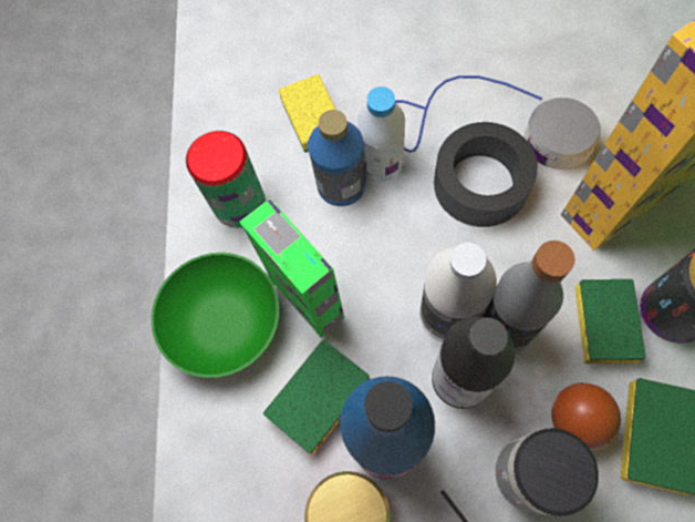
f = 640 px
Q1. What depth would a depth sensor at the camera report for the sponge seen at 315,397?
A) 679 mm
B) 1166 mm
A1. A

Q2. what is distance of the spot at pixel 610,518 to the camera
A) 1272 mm
B) 648 mm
A2. B

Q3. Which lies at the greater depth: the can seen at 548,472 or the spot at pixel 210,43?
A) the spot at pixel 210,43
B) the can seen at 548,472
A3. A

Q4. How far from the camera would you say the spot at pixel 636,515 is?
A) 381 mm
B) 224 mm
C) 647 mm
A4. C

